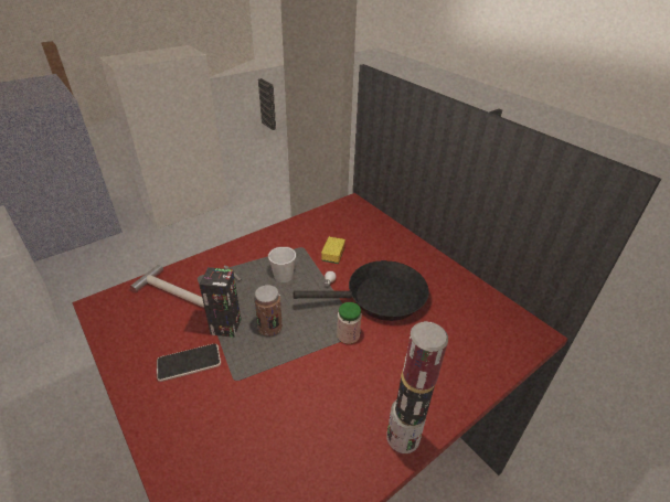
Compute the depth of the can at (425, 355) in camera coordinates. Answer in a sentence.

The camera depth at the can at (425, 355) is 75.8 centimeters.

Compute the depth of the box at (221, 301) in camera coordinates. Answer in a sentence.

The camera depth at the box at (221, 301) is 112.0 centimeters.

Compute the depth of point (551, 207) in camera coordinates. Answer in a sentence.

The camera depth at point (551, 207) is 111.6 centimeters.

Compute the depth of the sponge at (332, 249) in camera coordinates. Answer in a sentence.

The camera depth at the sponge at (332, 249) is 145.3 centimeters.

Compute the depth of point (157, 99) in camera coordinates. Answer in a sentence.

The camera depth at point (157, 99) is 249.8 centimeters.

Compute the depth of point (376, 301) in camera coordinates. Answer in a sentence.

The camera depth at point (376, 301) is 131.8 centimeters.

